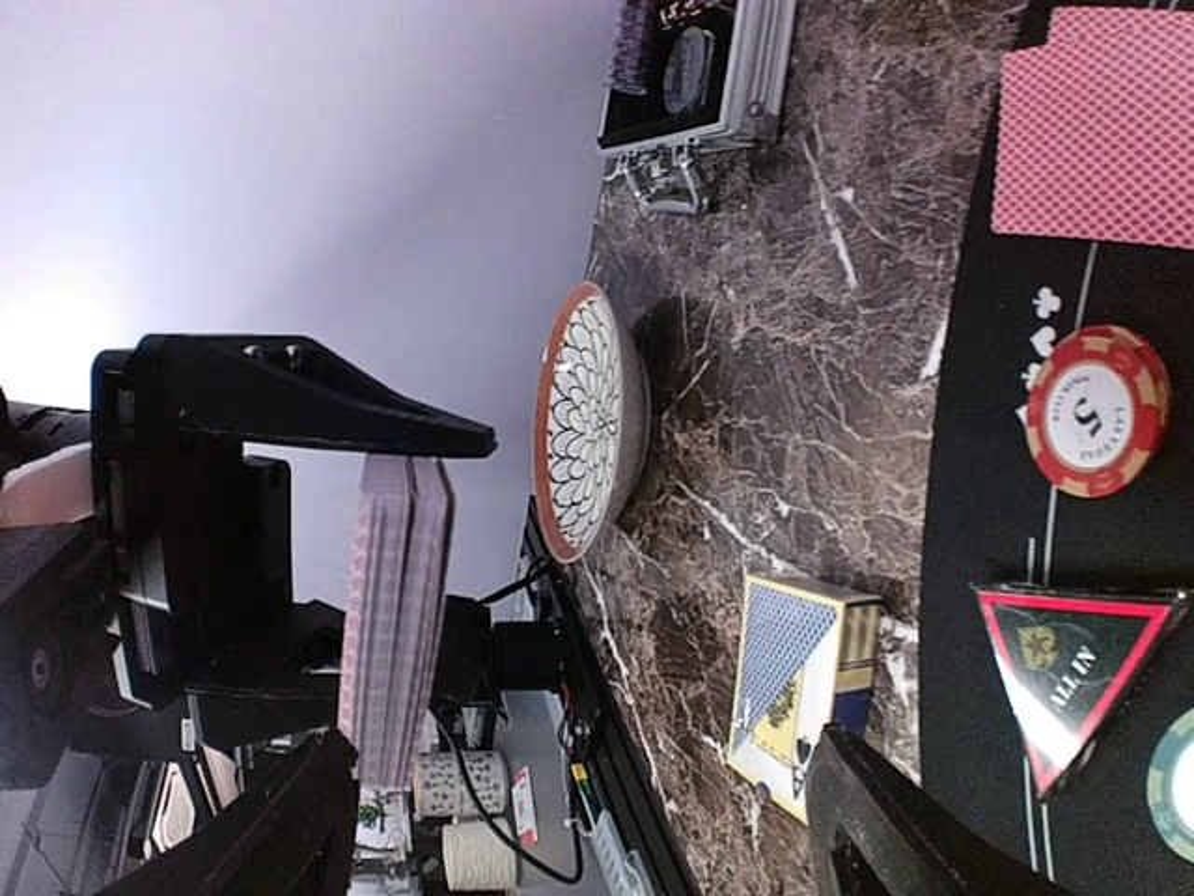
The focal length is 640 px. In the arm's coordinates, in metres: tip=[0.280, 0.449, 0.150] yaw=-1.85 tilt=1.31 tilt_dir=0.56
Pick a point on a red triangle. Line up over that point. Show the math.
Red triangle: at (1096, 605)
Going straight down, the gripper lands at: (1031, 680)
Gap right in the picture ~ 0.021 m
Gap up in the picture ~ 0.018 m
Picture right, in the arm's axes = (cos(yaw), sin(yaw)) = (cos(-1.85), sin(-1.85)) = (-0.276, -0.961)
Picture up, in the arm's axes = (-sin(yaw), cos(yaw)) = (0.961, -0.276)
Move = gap right * picture right + gap up * picture up = 0.021 * (-0.276, -0.961) + 0.018 * (0.961, -0.276) = (0.012, -0.025) m
Target = tip + move = (0.280, 0.449) + (0.012, -0.025) = (0.292, 0.424) m
Length of the move = sqrt(0.012**2 + (-0.025)**2) = 0.028 m
Lined up before the move (within 0.02 m)? 0.028 >= 0.02, so no
